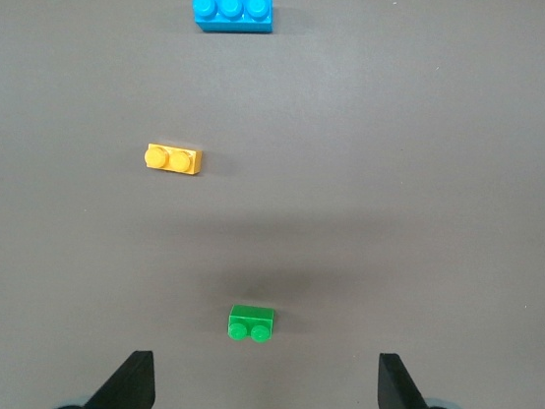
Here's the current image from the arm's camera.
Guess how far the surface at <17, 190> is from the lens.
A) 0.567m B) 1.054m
A) 0.567m
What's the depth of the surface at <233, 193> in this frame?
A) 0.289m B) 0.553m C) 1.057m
B) 0.553m
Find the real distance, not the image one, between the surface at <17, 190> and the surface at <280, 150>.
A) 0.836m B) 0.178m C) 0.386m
C) 0.386m
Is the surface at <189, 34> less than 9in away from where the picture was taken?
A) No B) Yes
A) No
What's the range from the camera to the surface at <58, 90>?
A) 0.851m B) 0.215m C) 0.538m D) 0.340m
C) 0.538m
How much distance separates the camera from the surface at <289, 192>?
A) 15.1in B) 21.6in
B) 21.6in
